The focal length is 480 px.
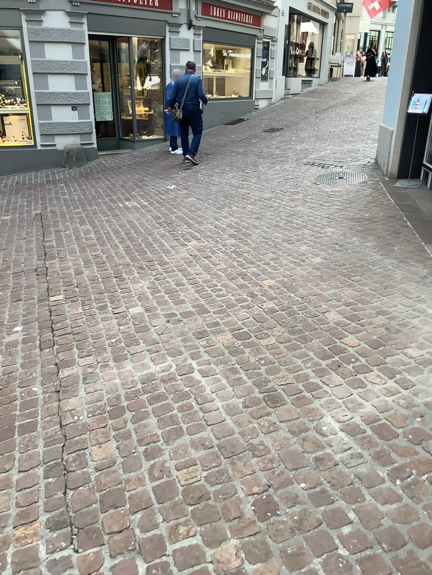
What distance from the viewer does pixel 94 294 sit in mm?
3734

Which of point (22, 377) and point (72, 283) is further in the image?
point (72, 283)

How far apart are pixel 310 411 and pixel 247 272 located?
1819 mm

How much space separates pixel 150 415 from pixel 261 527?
0.80 m

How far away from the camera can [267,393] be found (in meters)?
2.38

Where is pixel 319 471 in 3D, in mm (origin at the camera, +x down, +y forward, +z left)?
(748, 1875, -409)

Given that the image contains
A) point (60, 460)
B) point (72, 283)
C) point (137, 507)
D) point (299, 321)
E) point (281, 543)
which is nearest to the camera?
point (281, 543)

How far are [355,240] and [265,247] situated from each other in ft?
2.75

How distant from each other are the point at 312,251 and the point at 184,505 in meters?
2.86

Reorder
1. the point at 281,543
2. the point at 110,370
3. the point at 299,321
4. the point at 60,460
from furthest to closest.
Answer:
1. the point at 299,321
2. the point at 110,370
3. the point at 60,460
4. the point at 281,543

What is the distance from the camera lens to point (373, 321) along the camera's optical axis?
3.00 metres

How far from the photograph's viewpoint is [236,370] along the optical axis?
8.48 ft

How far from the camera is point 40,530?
68.7 inches

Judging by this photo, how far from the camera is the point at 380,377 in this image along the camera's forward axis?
2.43 metres

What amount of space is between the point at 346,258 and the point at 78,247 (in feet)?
8.67

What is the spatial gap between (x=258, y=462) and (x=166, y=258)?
2.67m

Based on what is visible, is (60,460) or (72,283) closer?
(60,460)

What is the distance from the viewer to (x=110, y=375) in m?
2.64

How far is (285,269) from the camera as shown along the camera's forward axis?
3.89 meters

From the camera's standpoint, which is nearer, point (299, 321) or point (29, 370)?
point (29, 370)

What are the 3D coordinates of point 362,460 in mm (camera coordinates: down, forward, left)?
(719, 1915, -589)

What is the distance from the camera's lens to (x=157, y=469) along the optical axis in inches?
76.9

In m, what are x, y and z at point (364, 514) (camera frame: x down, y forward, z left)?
(0.82, 1.68, -0.53)
